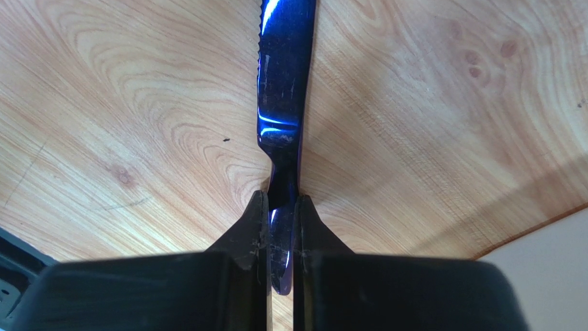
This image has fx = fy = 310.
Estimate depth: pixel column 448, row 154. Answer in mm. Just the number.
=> 128
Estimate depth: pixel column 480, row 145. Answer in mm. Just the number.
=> 124
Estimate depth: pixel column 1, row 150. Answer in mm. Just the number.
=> 166
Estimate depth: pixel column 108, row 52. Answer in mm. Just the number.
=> 125
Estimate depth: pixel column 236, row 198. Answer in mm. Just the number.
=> 159
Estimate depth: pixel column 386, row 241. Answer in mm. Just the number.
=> 159
